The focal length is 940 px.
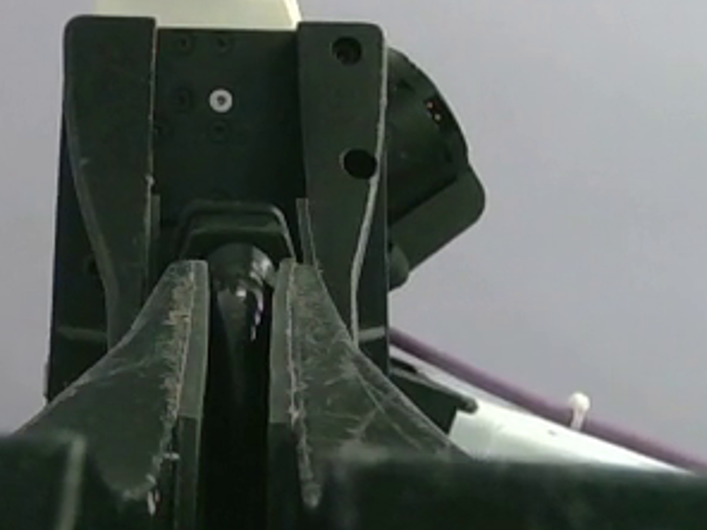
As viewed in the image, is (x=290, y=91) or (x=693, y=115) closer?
(x=290, y=91)

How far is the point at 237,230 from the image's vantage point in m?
0.188

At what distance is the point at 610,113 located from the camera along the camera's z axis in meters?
0.738

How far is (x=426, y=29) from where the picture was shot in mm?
752

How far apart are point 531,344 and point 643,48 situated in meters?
0.246

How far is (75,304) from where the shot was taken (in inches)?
8.35

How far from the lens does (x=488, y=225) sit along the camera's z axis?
0.732 m

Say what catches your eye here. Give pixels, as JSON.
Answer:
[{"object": "black shackle", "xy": [240, 466]}]

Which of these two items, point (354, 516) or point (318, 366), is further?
point (318, 366)

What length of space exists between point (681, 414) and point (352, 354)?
657 millimetres

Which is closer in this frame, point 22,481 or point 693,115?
point 22,481

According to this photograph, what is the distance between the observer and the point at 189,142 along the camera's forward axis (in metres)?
0.212

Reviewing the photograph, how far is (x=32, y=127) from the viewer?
2.463 ft

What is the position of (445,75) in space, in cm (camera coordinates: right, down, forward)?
(7.2, -15.1, 74.8)

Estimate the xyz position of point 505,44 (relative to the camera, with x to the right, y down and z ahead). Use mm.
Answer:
(119, -176, 747)

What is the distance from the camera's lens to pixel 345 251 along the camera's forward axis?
0.679 ft

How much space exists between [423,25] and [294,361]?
0.684 m

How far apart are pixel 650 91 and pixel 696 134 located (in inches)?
1.82
